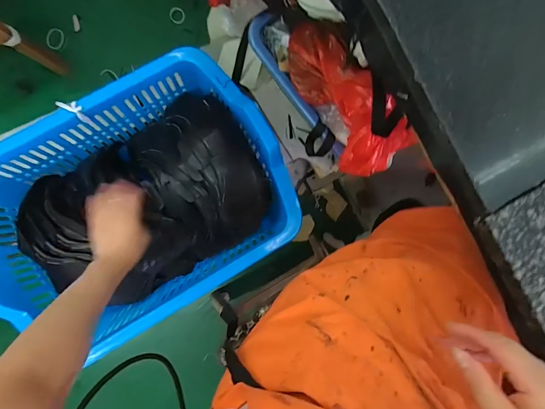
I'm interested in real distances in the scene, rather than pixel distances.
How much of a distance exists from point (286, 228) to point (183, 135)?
24.6cm

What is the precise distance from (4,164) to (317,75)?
22.79 inches

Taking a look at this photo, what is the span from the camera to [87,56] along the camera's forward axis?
0.948 metres

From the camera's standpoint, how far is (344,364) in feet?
1.110

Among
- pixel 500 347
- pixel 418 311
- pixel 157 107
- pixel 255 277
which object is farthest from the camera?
pixel 255 277

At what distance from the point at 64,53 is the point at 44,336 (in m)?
0.884

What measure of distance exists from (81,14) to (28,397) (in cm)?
100.8

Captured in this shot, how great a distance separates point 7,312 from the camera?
559 millimetres

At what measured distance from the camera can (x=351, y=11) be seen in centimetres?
32.0

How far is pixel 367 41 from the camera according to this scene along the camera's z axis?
324 mm

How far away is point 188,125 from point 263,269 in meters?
0.575

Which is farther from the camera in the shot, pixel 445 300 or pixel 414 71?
pixel 445 300

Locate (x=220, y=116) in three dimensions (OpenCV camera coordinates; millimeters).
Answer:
(-95, -161, 614)

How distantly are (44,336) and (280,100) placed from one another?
1.951 feet

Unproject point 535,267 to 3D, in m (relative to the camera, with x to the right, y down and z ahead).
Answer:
(0.222, 0.053, 0.279)

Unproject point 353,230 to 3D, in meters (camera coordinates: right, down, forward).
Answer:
(0.242, 0.078, 1.002)

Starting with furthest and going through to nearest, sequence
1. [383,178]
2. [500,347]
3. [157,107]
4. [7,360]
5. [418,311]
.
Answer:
[383,178]
[157,107]
[418,311]
[7,360]
[500,347]

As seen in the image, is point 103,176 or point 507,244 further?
point 103,176

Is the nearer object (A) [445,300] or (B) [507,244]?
(B) [507,244]

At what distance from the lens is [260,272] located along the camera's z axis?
3.364 feet

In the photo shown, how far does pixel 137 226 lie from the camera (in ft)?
1.691

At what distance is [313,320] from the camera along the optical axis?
14.98 inches

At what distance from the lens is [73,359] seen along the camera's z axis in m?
0.350
